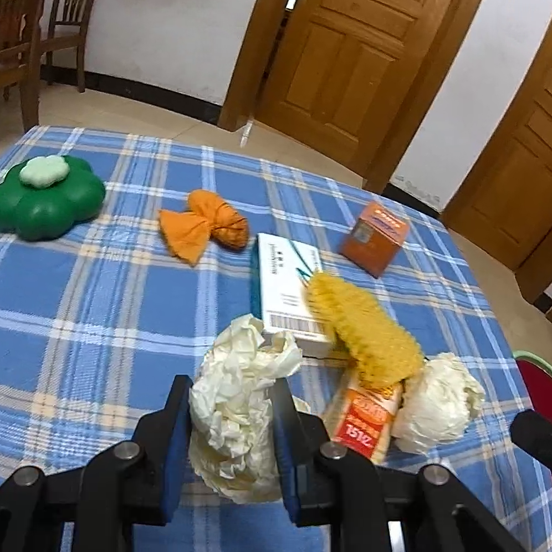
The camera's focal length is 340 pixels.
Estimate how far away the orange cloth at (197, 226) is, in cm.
25.1
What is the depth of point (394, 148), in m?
1.483
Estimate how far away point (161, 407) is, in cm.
16.9
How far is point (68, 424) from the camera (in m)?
0.149
